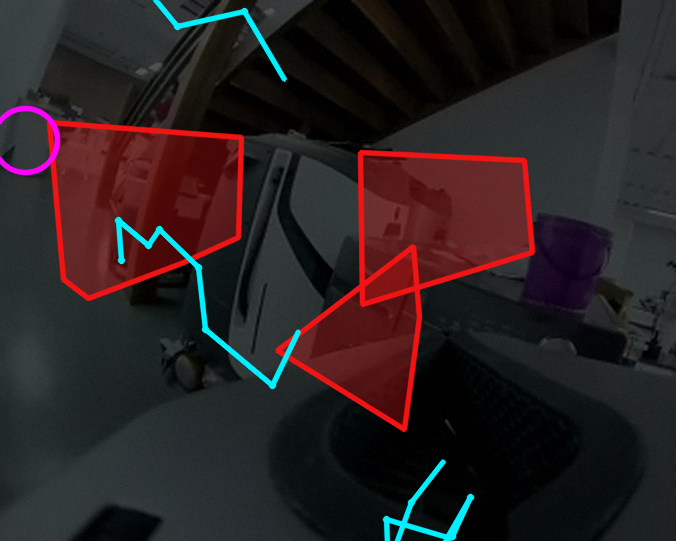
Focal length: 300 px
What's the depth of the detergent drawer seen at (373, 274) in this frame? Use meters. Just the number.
0.64

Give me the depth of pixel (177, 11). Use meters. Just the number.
2.85

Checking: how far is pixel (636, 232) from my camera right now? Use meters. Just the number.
2.95

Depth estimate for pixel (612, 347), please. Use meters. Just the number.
0.36

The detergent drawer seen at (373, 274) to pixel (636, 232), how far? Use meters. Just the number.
4.61

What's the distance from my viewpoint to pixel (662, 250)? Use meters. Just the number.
2.75

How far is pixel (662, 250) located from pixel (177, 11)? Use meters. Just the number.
7.15

